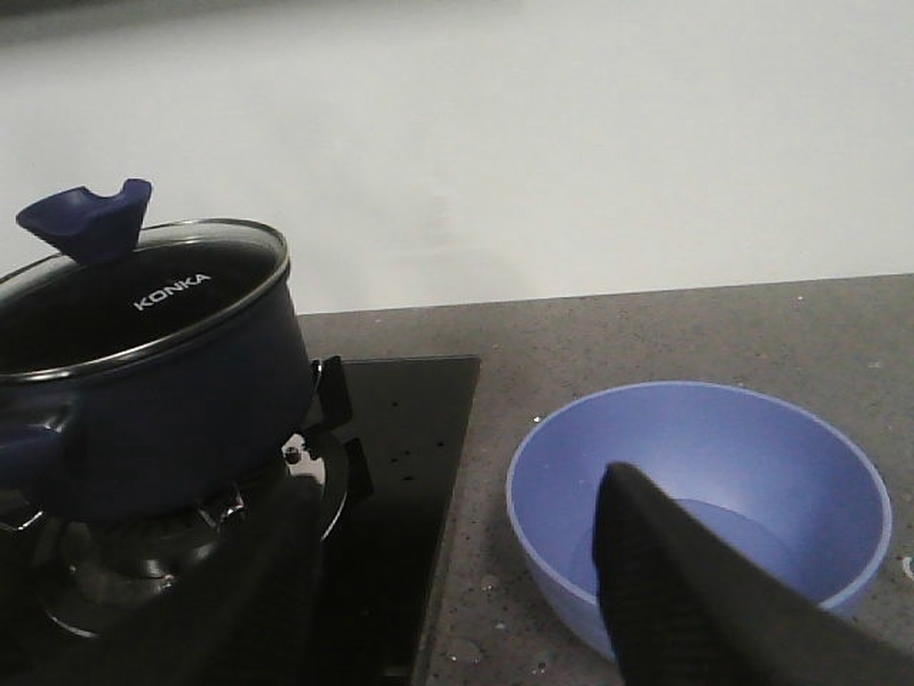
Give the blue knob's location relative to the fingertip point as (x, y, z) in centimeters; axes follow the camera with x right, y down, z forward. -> (-17.1, -7.8, 20.7)
